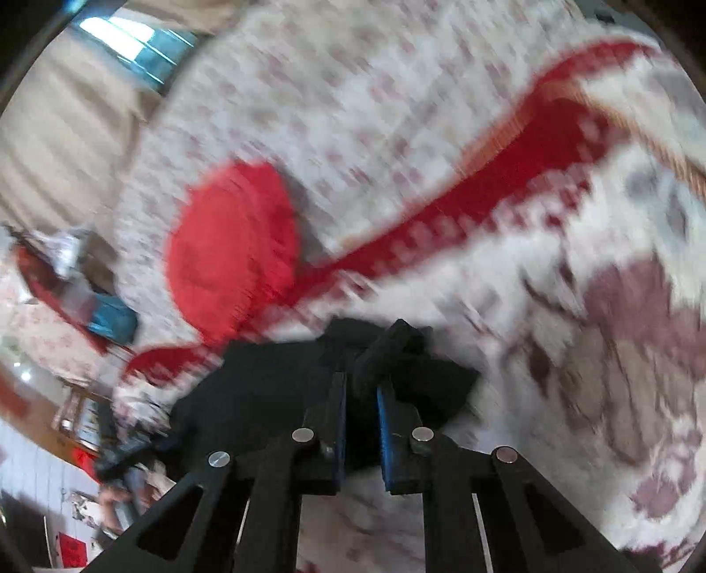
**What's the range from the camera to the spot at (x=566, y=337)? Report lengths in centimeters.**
13cm

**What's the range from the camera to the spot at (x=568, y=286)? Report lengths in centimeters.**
14cm

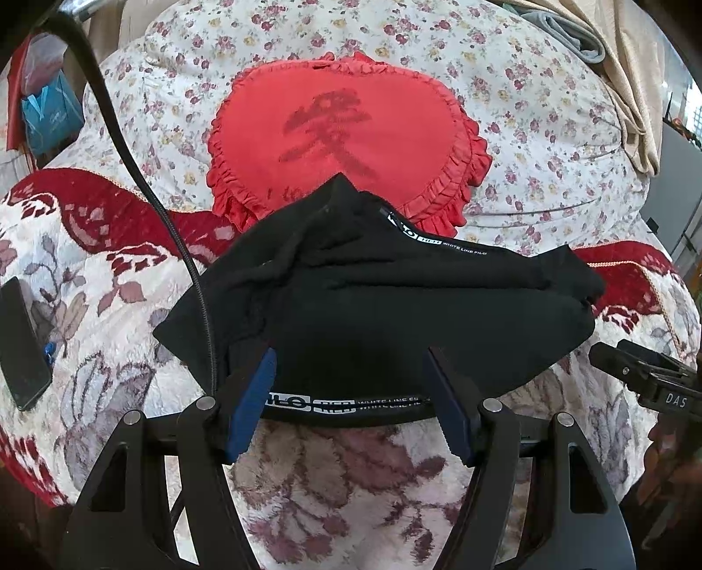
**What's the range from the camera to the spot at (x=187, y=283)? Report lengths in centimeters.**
24cm

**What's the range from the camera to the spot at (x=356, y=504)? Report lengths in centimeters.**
14cm

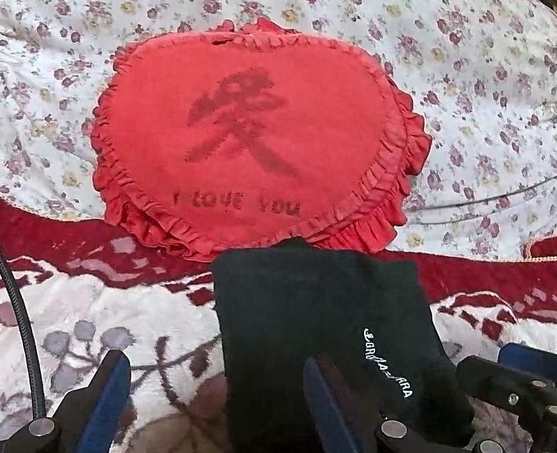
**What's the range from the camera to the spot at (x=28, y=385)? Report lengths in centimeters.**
18cm

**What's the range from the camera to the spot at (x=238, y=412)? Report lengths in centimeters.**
17cm

